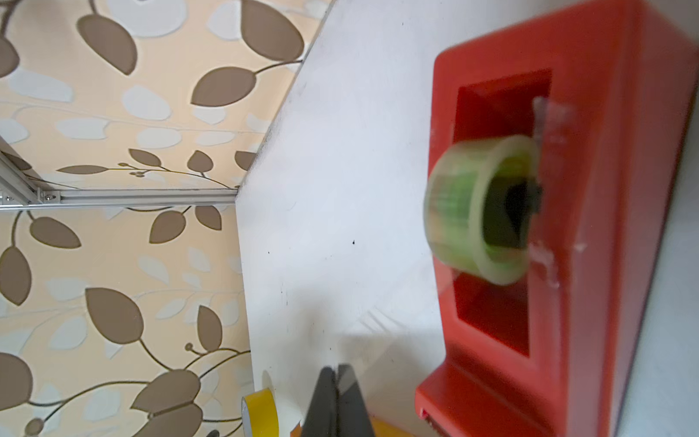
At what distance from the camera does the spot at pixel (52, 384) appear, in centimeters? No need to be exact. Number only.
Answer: 57
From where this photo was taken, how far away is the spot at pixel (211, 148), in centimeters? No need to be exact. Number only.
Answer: 58
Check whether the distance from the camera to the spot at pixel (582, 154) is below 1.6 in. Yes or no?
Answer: no
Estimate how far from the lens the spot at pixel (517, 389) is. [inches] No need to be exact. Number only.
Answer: 4
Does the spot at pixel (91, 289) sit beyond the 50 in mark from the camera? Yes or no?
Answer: no
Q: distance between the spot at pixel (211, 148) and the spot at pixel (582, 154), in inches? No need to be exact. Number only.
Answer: 25
